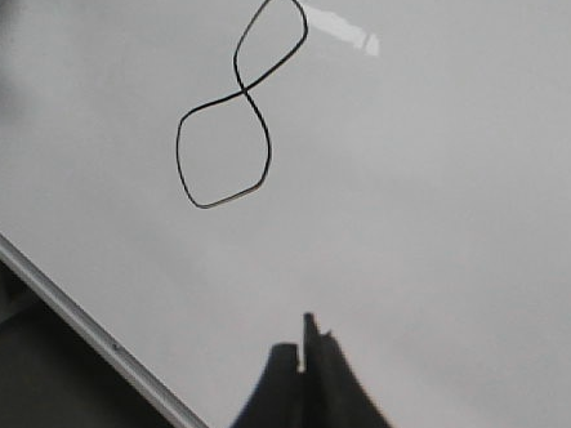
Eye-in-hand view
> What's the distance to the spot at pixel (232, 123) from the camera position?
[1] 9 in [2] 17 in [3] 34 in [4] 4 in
[2] 17 in
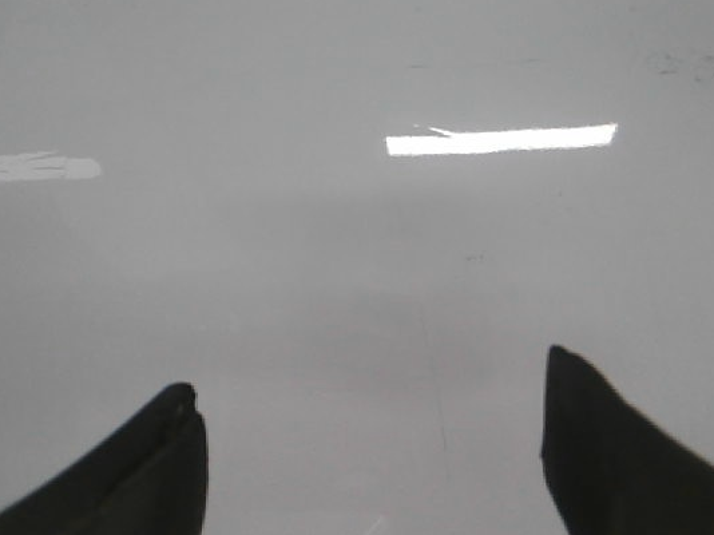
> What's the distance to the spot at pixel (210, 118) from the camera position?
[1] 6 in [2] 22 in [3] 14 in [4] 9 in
[3] 14 in
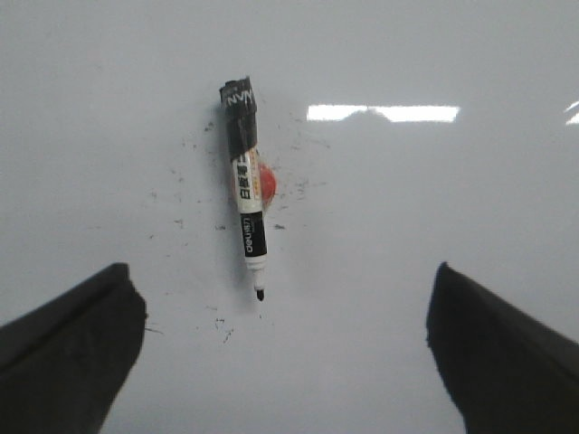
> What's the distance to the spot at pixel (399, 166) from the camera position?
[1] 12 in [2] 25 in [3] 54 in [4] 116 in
[1] 12 in
